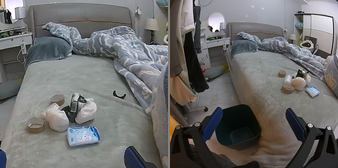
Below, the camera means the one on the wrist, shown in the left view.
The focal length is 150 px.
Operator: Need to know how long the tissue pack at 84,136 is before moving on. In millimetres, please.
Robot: 78 mm
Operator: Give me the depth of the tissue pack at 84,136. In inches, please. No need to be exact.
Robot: 13 in
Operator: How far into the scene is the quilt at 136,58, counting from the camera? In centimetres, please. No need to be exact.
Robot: 74 cm
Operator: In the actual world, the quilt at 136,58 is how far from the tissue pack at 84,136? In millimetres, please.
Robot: 652 mm
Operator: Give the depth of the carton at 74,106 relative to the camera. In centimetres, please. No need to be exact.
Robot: 39 cm
